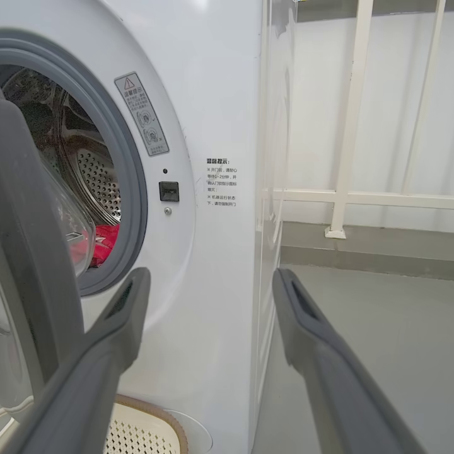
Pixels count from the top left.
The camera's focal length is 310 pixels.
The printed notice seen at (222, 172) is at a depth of 29cm.
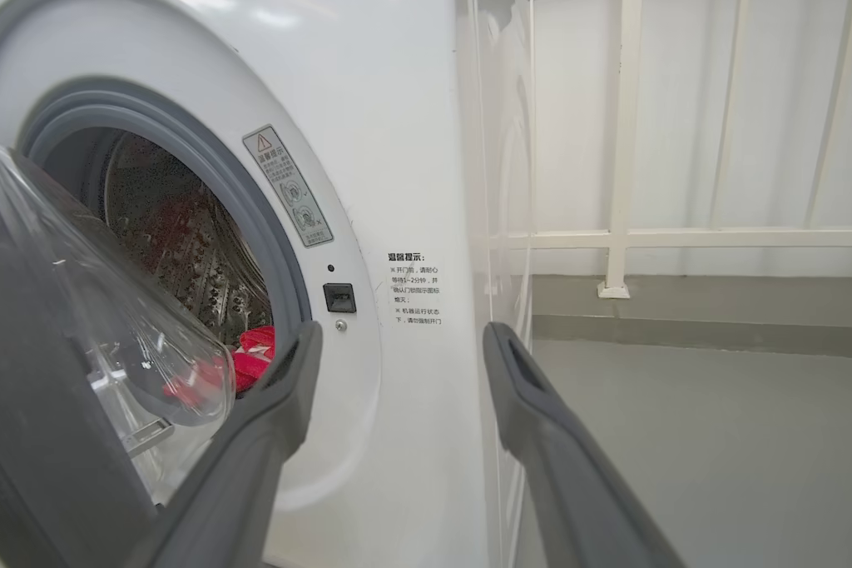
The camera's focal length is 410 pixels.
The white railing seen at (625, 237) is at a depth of 102cm.
